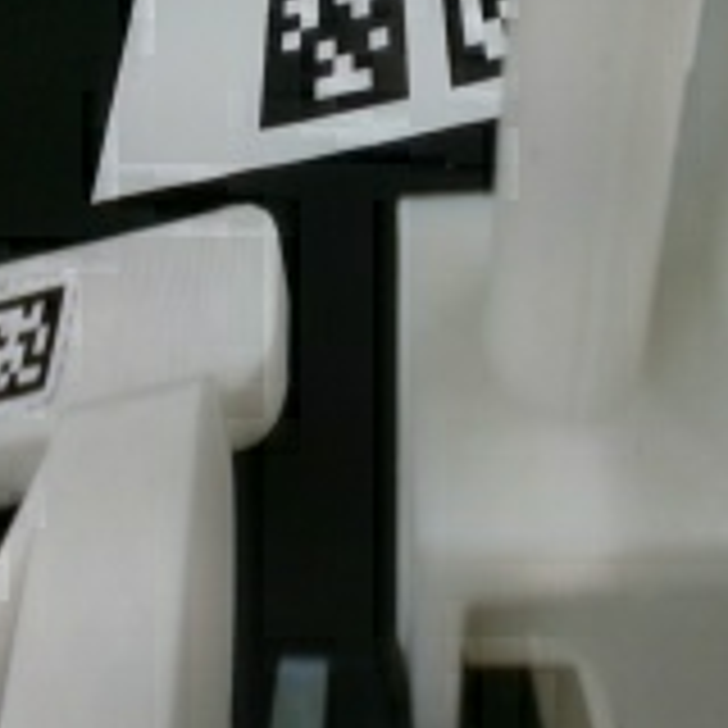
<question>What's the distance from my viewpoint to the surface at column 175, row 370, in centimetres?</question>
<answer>Around 16.0 centimetres</answer>
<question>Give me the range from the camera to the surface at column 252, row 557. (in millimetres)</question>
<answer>Around 163 millimetres</answer>
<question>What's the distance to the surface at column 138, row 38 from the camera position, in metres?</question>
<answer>Around 0.261 metres</answer>
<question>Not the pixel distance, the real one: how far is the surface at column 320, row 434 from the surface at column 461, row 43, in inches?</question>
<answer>Around 3.9 inches</answer>
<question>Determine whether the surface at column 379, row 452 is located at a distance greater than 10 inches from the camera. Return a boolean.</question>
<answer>False</answer>
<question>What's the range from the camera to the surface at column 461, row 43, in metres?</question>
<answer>Around 0.231 metres</answer>
